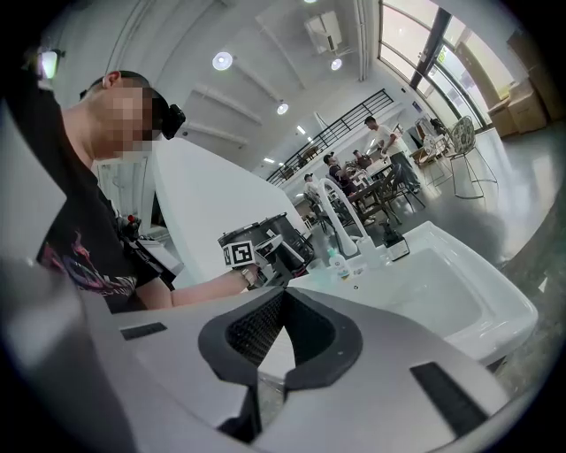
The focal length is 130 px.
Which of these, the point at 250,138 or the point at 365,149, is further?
the point at 250,138

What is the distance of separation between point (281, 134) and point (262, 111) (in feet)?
4.315

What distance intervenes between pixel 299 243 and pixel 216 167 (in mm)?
2195

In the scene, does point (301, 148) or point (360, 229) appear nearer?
point (360, 229)

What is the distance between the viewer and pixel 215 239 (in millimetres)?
985

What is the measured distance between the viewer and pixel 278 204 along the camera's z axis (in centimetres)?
363.2

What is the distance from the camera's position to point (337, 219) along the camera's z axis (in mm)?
269

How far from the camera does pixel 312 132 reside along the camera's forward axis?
5199 millimetres

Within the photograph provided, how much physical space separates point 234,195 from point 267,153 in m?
4.652

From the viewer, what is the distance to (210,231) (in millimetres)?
982

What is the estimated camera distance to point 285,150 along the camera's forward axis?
587.7 centimetres

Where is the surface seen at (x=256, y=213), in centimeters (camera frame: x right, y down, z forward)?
(-55.8, -12.1, 259.9)

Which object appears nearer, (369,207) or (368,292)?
(368,292)

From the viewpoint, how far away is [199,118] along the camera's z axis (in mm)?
3561

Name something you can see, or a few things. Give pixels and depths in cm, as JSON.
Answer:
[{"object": "translucent cup", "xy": [317, 264], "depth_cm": 52.7}]

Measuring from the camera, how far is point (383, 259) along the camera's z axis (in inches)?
15.94

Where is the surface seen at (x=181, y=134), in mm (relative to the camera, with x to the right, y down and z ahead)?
(-3630, -2978, 3514)

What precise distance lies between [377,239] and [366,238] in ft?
4.960
